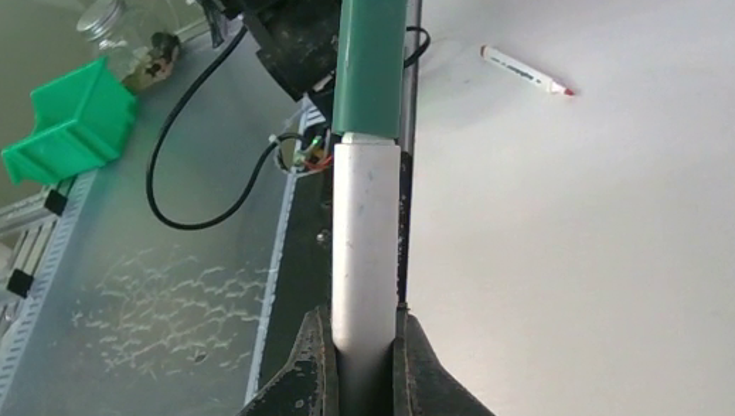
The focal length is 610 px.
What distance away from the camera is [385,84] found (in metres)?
0.105

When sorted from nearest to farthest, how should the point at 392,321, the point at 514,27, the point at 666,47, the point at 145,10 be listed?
1. the point at 392,321
2. the point at 666,47
3. the point at 514,27
4. the point at 145,10

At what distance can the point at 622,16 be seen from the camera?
50.9 centimetres

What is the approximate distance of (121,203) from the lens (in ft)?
2.447

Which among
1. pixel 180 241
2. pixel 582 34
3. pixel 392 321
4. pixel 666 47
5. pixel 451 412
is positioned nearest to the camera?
pixel 451 412

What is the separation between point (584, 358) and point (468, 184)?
17.5cm

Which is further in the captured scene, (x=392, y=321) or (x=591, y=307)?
(x=591, y=307)

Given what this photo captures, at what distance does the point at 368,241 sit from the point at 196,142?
2.185 ft

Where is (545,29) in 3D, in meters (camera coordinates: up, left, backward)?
(0.156, -0.157, -0.546)

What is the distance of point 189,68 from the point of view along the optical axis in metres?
0.863

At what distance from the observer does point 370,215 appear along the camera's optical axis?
10.7cm

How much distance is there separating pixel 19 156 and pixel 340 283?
2.727 feet

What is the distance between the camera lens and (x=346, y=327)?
110mm

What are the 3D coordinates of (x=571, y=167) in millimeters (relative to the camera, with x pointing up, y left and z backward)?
(29, -149, -447)

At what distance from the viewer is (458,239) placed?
46.1 centimetres

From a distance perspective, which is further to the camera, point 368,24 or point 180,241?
point 180,241

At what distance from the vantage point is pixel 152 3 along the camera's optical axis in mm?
907

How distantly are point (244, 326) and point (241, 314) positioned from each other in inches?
0.55

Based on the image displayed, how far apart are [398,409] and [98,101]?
0.811 metres

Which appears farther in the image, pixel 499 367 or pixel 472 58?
pixel 472 58

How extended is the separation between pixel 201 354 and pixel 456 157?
27.5 cm

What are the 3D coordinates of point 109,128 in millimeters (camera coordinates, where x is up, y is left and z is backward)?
(103, 335, -807)

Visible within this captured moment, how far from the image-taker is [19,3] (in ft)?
4.008
